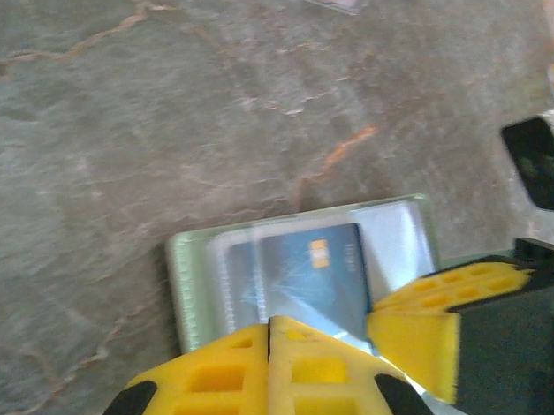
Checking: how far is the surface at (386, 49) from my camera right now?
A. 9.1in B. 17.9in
A. 9.1in

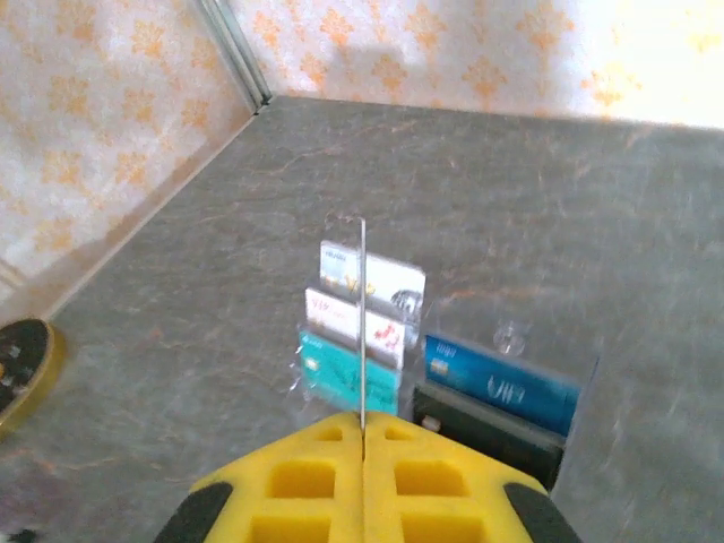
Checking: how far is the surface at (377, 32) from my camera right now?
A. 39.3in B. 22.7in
B. 22.7in

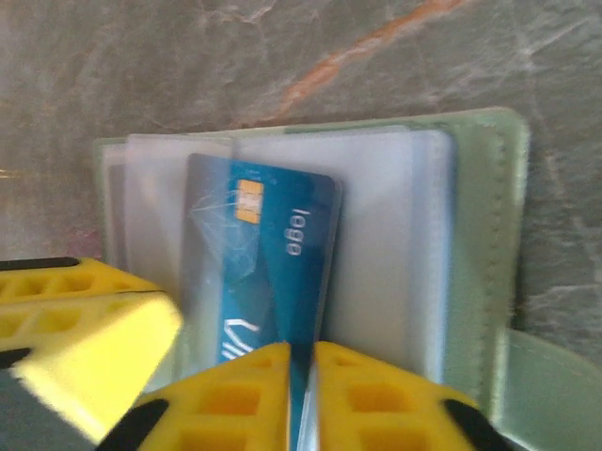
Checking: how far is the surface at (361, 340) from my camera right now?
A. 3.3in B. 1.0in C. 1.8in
A. 3.3in

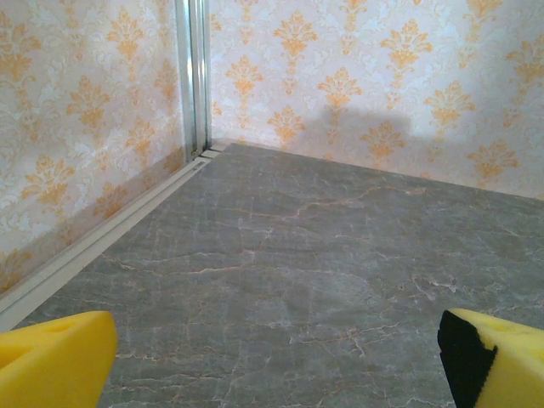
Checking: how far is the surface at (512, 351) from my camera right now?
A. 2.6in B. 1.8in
A. 2.6in

